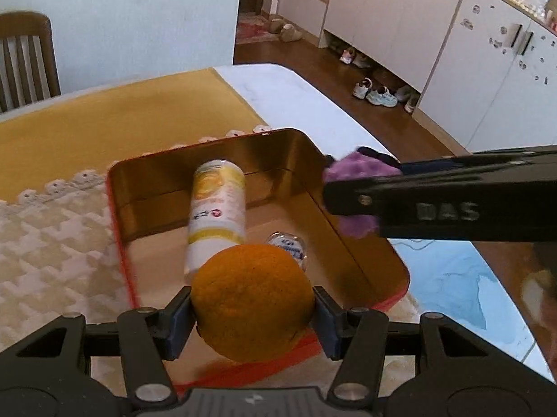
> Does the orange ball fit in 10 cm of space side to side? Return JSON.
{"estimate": true}
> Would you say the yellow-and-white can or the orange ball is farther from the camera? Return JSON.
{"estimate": "yellow-and-white can"}
